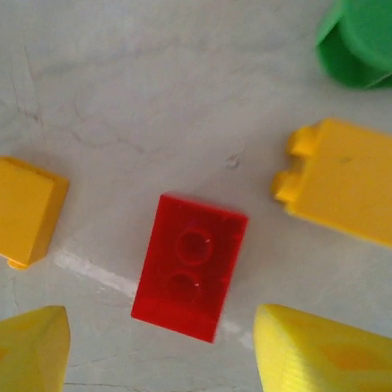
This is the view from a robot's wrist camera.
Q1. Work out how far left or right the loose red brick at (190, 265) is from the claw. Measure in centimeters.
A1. right: 1.1

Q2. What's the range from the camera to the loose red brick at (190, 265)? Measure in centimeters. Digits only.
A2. 12.7

